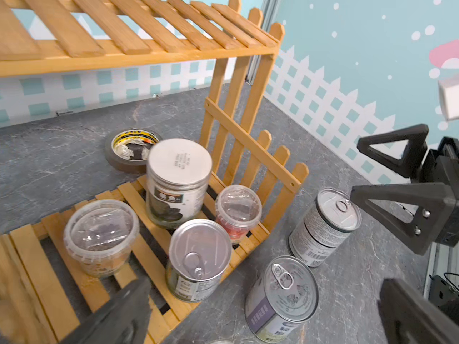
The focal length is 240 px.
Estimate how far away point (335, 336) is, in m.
0.354
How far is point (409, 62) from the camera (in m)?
0.588
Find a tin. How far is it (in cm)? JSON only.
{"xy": [281, 303], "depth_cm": 28.1}
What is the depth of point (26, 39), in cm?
12.9
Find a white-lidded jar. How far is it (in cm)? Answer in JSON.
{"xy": [102, 228], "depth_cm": 26.8}
